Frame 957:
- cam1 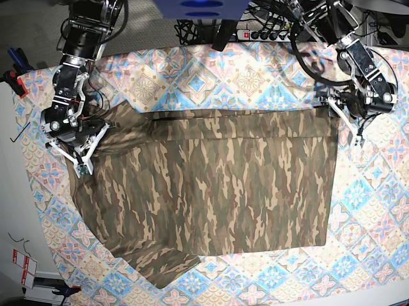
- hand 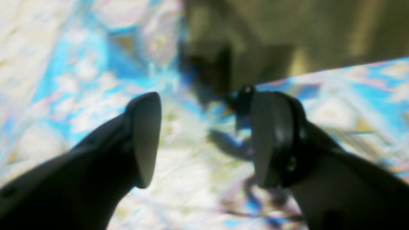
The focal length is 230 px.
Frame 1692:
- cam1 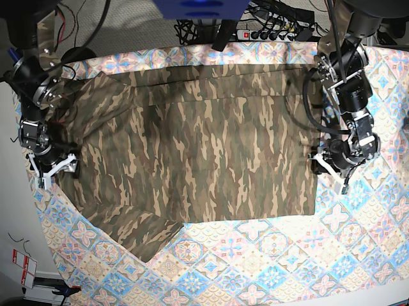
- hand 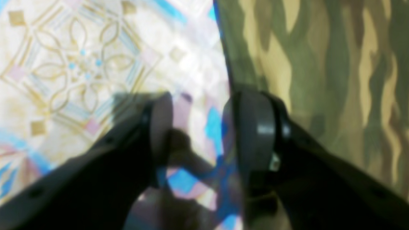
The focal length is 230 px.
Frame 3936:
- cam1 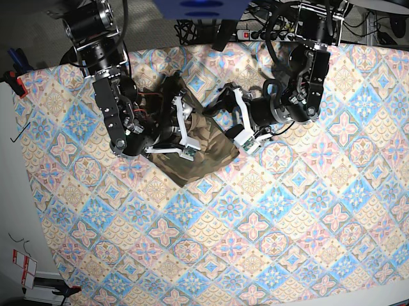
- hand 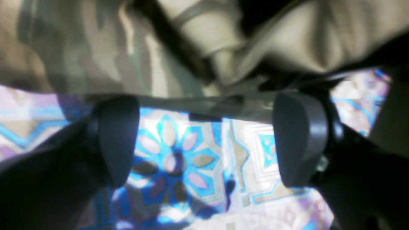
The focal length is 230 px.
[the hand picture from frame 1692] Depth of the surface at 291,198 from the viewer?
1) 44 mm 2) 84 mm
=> 2
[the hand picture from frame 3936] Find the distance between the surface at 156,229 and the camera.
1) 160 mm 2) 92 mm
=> 1
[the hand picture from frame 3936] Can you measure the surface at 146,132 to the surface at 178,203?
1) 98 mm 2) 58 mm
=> 2
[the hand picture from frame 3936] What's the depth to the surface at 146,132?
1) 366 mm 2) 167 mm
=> 2
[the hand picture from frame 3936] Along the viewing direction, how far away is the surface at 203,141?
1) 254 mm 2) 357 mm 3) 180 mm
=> 3
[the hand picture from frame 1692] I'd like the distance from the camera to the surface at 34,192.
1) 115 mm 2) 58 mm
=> 2
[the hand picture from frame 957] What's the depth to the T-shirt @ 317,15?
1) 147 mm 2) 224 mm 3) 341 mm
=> 1
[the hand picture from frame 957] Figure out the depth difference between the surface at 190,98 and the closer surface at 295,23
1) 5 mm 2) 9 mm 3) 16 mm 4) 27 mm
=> 4
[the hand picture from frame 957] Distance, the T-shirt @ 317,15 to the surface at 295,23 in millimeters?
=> 14 mm.
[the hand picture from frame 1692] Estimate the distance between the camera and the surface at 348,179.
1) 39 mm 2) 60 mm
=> 2
